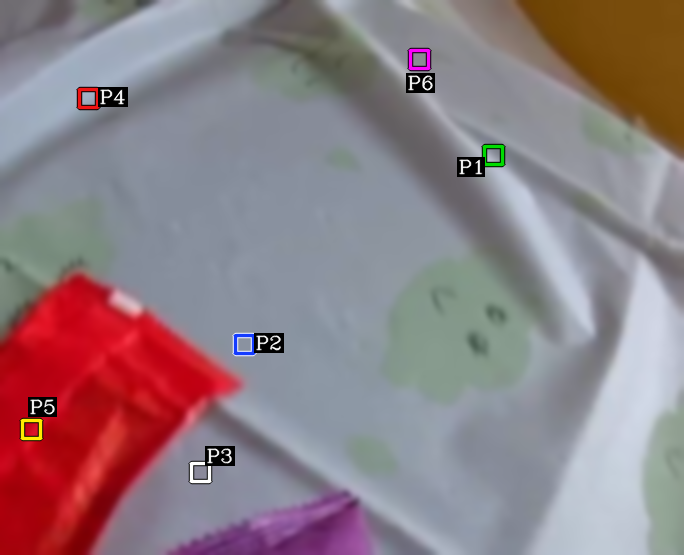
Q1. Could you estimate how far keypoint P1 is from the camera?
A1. about 25.5cm

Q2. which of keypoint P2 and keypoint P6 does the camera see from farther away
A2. keypoint P6

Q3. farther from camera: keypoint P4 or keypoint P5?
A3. keypoint P4

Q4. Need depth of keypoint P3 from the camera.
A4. about 15.1cm

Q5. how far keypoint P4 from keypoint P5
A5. about 15.8cm

